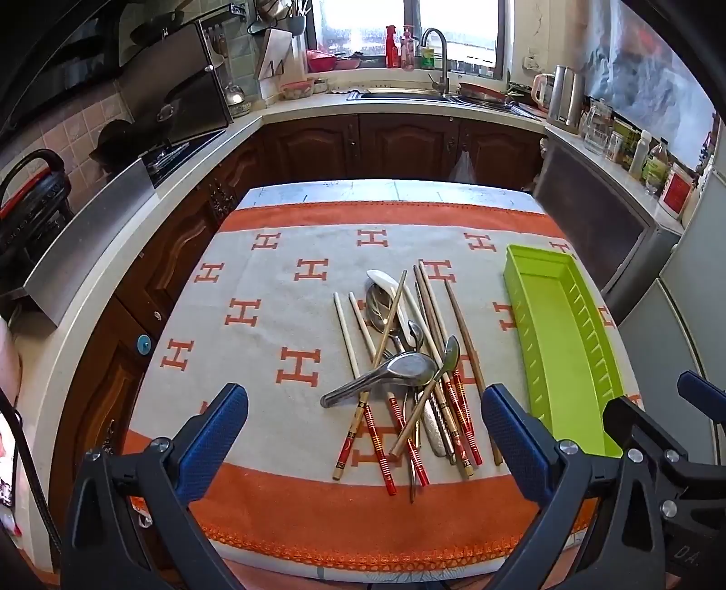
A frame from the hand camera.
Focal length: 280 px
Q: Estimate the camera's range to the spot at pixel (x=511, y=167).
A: 91.5 cm
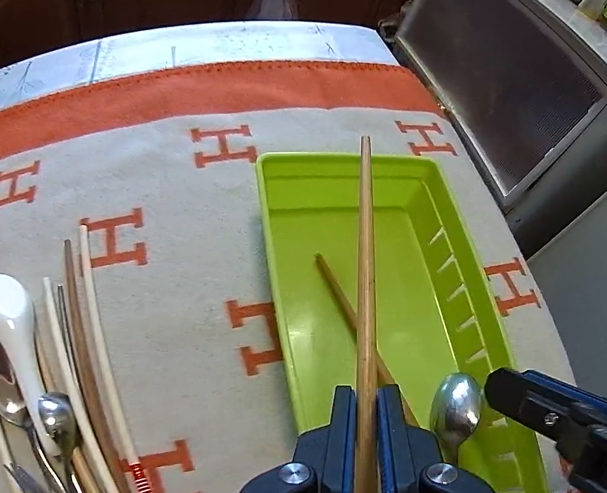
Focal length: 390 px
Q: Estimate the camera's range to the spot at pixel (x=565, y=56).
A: 46.0 cm
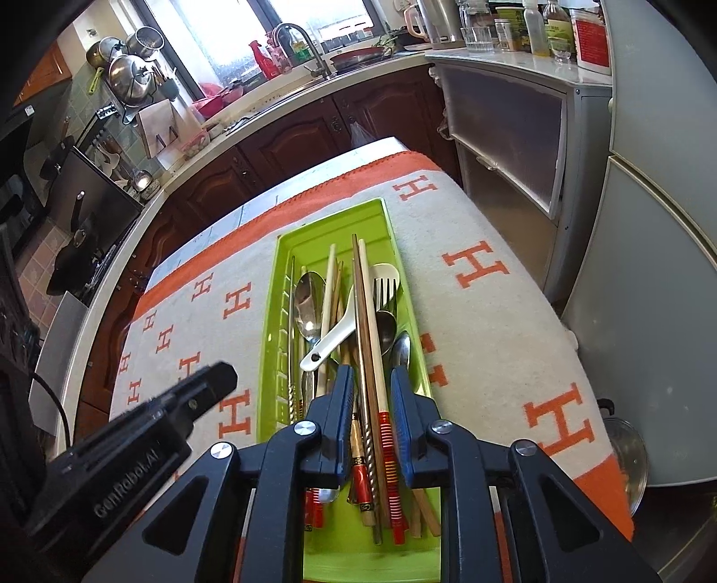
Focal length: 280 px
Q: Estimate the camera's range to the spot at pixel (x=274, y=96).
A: 103.1 cm
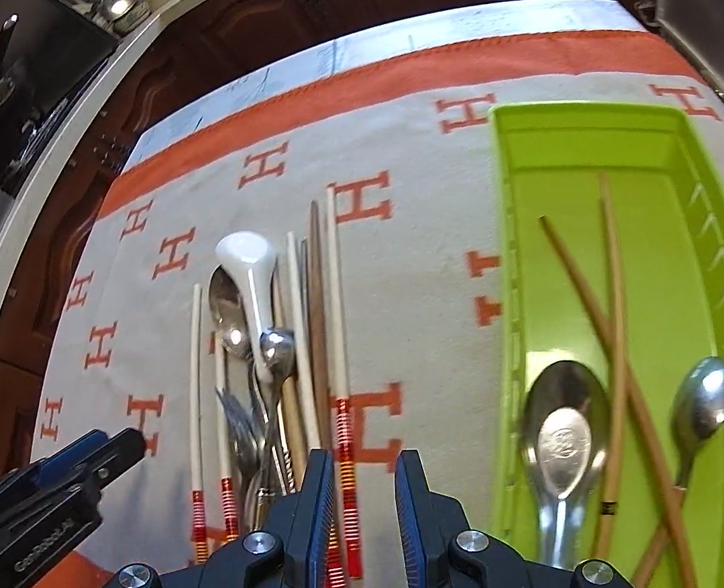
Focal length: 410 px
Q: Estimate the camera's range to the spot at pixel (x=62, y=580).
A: 22.9 cm
